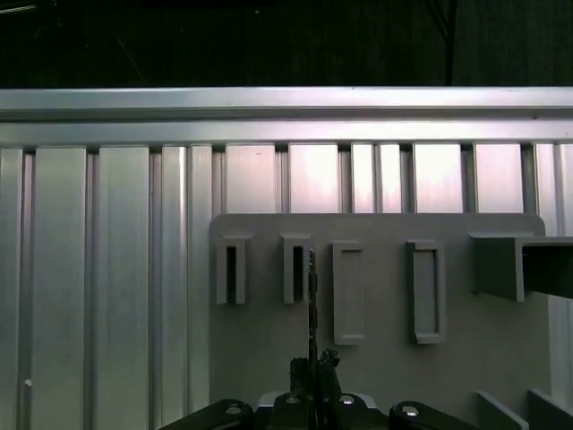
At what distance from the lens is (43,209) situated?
0.215 meters

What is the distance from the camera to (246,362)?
0.209 metres

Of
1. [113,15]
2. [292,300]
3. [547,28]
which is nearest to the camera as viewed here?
[292,300]

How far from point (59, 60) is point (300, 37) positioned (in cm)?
68.2

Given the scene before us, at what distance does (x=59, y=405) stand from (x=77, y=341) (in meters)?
0.039

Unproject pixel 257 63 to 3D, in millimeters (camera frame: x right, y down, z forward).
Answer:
(-79, -447, 1009)

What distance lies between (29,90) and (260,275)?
0.595 feet

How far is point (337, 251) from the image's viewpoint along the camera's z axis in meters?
0.203

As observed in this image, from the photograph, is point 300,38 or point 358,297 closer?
point 358,297

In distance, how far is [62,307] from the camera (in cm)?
21.3

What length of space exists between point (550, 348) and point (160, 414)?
245 millimetres

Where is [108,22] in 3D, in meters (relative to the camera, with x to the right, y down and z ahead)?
(-0.500, -0.558, 0.995)

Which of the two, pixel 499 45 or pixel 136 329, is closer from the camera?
pixel 136 329

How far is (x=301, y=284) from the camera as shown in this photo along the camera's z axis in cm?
20.8

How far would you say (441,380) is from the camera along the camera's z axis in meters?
0.212

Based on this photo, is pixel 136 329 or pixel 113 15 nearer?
pixel 136 329

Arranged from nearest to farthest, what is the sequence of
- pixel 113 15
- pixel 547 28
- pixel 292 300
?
pixel 292 300
pixel 113 15
pixel 547 28

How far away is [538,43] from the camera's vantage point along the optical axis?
1.059m

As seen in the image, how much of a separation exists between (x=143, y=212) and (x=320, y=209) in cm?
10.9

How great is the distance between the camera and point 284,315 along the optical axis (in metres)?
0.211

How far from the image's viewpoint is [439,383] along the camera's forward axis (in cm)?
21.2

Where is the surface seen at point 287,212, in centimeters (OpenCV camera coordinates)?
(0.2, -0.4, 22.2)

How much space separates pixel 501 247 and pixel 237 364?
6.37 inches
